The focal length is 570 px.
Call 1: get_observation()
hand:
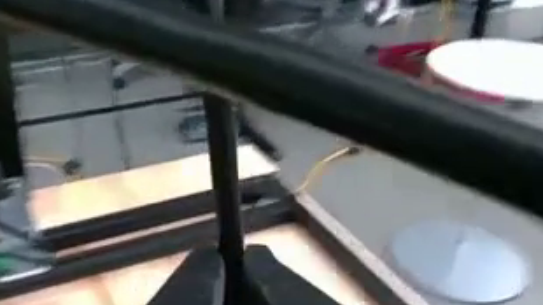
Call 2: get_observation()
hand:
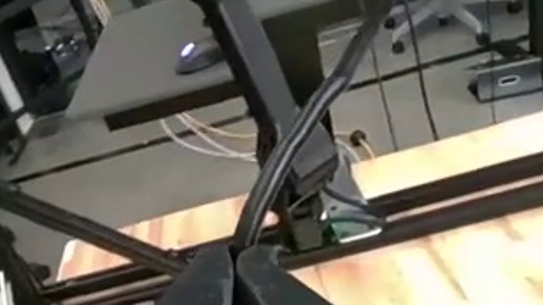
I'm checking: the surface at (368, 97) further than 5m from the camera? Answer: nope
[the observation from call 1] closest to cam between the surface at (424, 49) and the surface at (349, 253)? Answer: the surface at (349, 253)
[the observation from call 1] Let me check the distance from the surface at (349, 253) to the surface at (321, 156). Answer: 1.83m
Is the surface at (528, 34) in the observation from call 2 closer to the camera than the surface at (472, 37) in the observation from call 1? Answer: yep
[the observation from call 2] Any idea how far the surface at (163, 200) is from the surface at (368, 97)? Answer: 1.07m
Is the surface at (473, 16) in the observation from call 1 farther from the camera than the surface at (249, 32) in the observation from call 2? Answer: yep
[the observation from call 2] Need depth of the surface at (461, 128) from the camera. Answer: 2.32m
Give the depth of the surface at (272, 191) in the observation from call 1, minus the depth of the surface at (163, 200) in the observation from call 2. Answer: -1.64m
